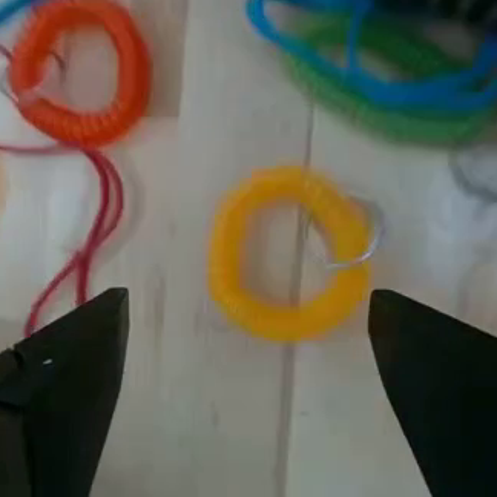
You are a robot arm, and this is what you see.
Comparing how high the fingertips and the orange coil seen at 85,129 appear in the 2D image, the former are lower.
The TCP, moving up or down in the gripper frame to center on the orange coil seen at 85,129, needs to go 1 inch up.
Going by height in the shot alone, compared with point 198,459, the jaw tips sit higher.
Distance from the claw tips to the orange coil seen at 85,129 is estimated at 4 inches.
